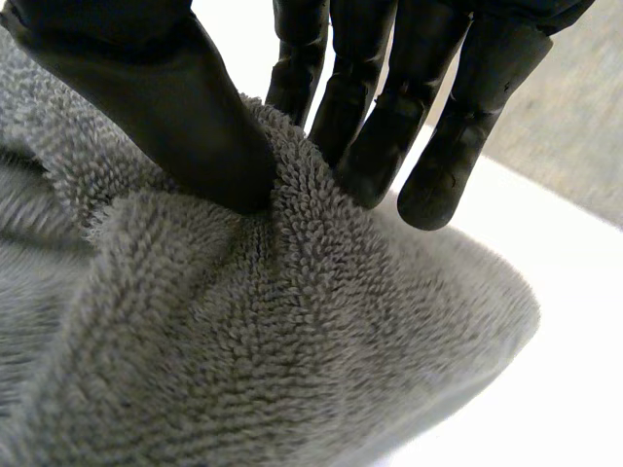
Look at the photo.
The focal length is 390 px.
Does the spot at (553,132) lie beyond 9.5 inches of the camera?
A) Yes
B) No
A) Yes
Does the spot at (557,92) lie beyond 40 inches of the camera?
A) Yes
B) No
B) No
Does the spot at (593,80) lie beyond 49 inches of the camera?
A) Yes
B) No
B) No
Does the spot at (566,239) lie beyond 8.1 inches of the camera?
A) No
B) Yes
B) Yes
